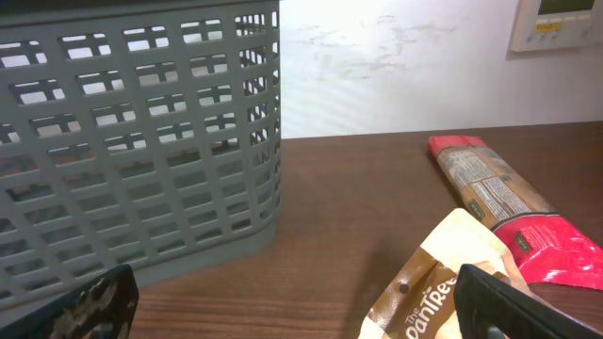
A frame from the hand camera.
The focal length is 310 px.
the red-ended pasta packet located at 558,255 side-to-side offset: right 23 centimeters
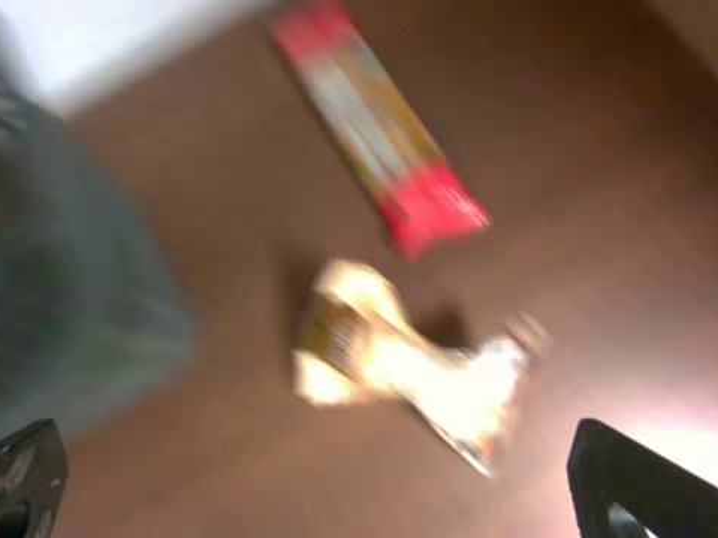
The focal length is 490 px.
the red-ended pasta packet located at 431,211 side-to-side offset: right 11 centimeters
